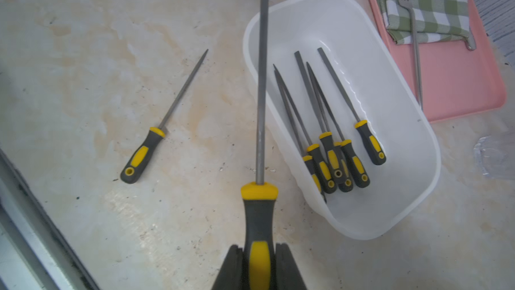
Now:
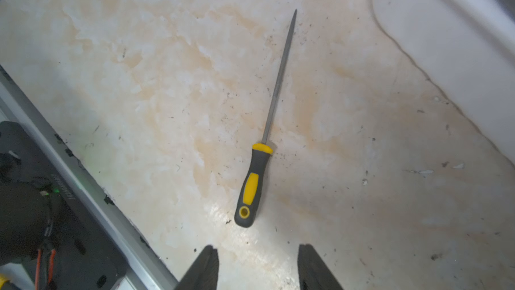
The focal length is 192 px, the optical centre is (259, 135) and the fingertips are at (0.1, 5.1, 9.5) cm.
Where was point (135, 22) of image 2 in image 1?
[72, 0]
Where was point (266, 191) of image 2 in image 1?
[153, 162]
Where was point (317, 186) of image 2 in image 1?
[190, 166]
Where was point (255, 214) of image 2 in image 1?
[139, 176]
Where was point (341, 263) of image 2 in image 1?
[193, 218]
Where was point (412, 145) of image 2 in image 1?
[252, 153]
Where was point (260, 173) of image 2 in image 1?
[150, 147]
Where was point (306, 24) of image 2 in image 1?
[212, 61]
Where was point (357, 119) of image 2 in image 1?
[227, 130]
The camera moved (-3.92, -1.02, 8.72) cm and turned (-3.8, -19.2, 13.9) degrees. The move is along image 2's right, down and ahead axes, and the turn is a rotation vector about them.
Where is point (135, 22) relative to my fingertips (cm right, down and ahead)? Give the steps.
Same point in image 1: (72, 0)
Lens distortion: small, but non-square pixels can throw off triangulation
Depth ≈ 19.7 cm
Right of the camera ≈ -12.8 cm
Down from the camera ≈ -10.8 cm
Offset = (right, down, depth) − fingertips = (-12.8, -10.8, 19.7) − (0.1, 5.1, 9.5) = (-12.9, -15.9, 10.2) cm
Between the fingers? no
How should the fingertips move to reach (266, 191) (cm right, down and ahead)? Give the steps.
Same point in image 1: (153, 162)
Lens distortion: small
With the camera's turn undone = (153, 162) rotated by (3.8, 19.2, -13.9) degrees = (233, 161)
Shift in x = 233 − 266 = -33 px
Pixels from centre = 233 − 259 = -26 px
Depth = (focal length × move right − pixels from centre × move ahead) / shift = (192 × (-3.92) − (-26) × 8.72) / (-33) = (-752.64 − (-226.72)) / (-33) = -525.92 / (-33) = 15.9 cm
Right of the camera ≈ 0.6 cm
Down from the camera ≈ 4.3 cm
Offset = (right, down, depth) − fingertips = (0.6, 4.3, 15.9) − (0.1, 5.1, 9.5) = (0.5, -0.8, 6.4) cm
Between the fingers? no
